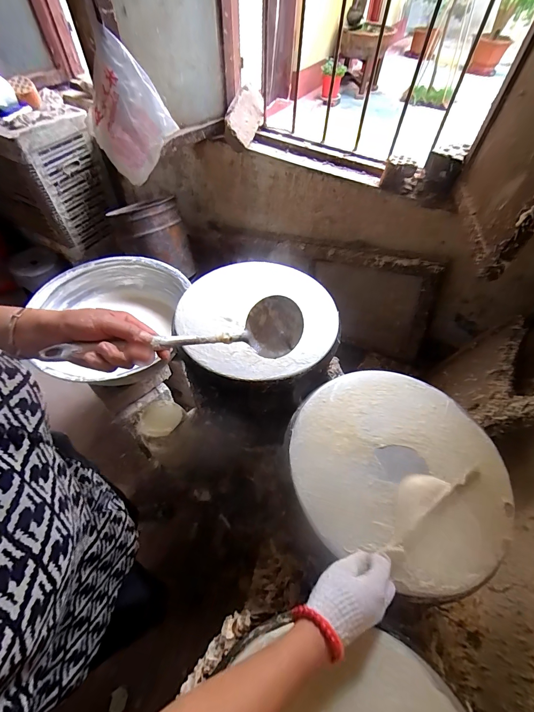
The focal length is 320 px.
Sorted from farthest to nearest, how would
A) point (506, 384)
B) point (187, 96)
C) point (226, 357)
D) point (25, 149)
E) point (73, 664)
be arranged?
point (25, 149), point (187, 96), point (506, 384), point (226, 357), point (73, 664)

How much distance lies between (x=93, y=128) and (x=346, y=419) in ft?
4.44

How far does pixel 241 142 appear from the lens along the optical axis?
1.35 meters

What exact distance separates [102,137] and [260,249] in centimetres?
72.5

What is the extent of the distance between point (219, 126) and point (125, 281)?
81.1 centimetres

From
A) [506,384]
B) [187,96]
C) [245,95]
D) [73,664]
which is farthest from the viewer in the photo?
[245,95]

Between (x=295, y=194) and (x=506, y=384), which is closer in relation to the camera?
(x=506, y=384)

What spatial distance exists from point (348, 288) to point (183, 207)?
112.9 centimetres

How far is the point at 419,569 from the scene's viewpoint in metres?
0.46

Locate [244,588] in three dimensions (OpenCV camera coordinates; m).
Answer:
(-0.075, 0.783, 1.071)

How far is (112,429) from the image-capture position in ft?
5.11

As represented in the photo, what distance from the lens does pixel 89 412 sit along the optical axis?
5.167 ft

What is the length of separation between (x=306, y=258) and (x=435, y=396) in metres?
0.95

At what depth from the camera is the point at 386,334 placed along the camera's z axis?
4.691ft

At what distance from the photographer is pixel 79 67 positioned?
200.8 cm

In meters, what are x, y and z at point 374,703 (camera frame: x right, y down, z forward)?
(0.129, 0.415, 0.379)

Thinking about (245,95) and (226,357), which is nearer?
(226,357)

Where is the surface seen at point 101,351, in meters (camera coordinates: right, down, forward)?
(-0.199, -0.005, 0.381)

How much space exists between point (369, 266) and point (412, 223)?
0.22m

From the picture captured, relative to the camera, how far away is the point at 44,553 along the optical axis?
23.9 centimetres

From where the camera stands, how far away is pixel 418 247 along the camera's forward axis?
1.19m

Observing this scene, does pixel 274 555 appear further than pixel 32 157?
No

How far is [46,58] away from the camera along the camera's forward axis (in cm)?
190.5
